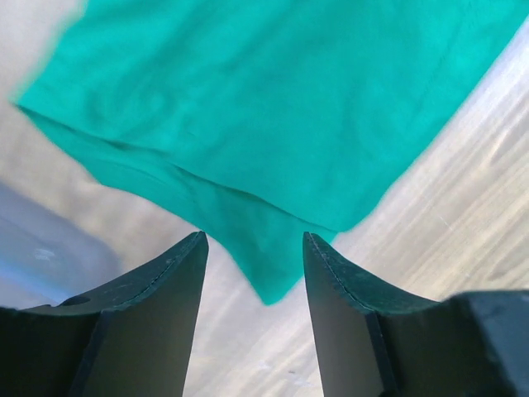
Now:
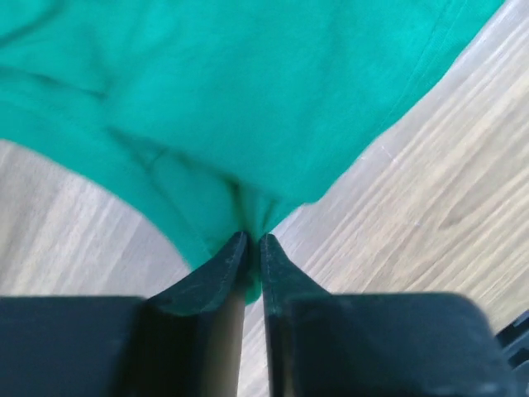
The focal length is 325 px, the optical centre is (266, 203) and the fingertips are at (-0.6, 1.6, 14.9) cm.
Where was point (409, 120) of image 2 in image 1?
[462, 199]
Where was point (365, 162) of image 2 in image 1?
[427, 229]
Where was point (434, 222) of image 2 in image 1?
[482, 275]
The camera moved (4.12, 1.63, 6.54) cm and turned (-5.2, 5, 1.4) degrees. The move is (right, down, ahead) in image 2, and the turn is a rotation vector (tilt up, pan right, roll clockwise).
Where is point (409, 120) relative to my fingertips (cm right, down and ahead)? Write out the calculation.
Match in image 1: (462, 199)
Lens distortion: small
With the camera's turn undone = (462, 199) rotated by (5.2, -5, -1.4) degrees = (426, 166)
Disparity in y = 166 - 120 = 46 px
Pixels from centre = 166 - 203 = -37 px
Depth = (focal length * move down - pixels from centre * move ahead) / disparity = (325 * 1.63 - (-37) * 6.54) / 46 = (529.75 - (-241.98)) / 46 = 771.73 / 46 = 16.8 cm
Right of the camera = (x - centre x) * depth / focal length = (409 - 266) * 16.8 / 325 = 7.4 cm
Down from the camera = (y - centre y) * depth / focal length = (120 - 203) * 16.8 / 325 = -4.3 cm
Offset = (right, down, depth) - fingertips = (7.4, -4.3, 16.8) - (-0.6, 1.6, 14.9) = (8.0, -5.9, 1.9) cm
Between the fingers? no
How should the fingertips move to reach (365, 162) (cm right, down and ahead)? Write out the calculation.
Match in image 1: (427, 229)
Lens distortion: small
With the camera's turn undone = (427, 229) rotated by (5.2, -5, -1.4) degrees = (393, 196)
Disparity in y = 196 - 162 = 34 px
Pixels from centre = 196 - 203 = -7 px
Depth = (focal length * move down - pixels from centre * move ahead) / disparity = (325 * 1.63 - (-7) * 6.54) / 34 = (529.75 - (-45.78)) / 34 = 575.53 / 34 = 16.9 cm
Right of the camera = (x - centre x) * depth / focal length = (365 - 266) * 16.9 / 325 = 5.1 cm
Down from the camera = (y - centre y) * depth / focal length = (162 - 203) * 16.9 / 325 = -2.1 cm
Offset = (right, down, depth) - fingertips = (5.1, -2.1, 16.9) - (-0.6, 1.6, 14.9) = (5.7, -3.7, 2.0) cm
Between the fingers? no
